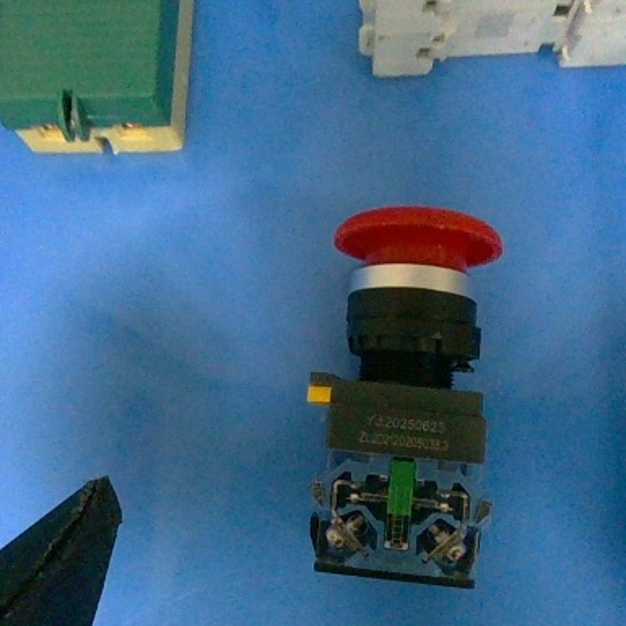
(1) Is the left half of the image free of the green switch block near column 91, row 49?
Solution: no
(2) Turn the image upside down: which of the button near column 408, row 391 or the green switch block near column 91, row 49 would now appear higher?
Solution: the button
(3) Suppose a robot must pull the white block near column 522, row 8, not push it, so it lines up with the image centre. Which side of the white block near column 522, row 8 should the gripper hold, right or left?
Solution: left
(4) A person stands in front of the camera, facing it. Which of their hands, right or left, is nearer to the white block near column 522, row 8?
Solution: left
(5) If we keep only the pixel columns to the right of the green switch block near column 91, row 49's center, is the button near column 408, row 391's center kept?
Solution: yes
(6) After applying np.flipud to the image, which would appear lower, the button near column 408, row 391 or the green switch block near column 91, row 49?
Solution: the green switch block
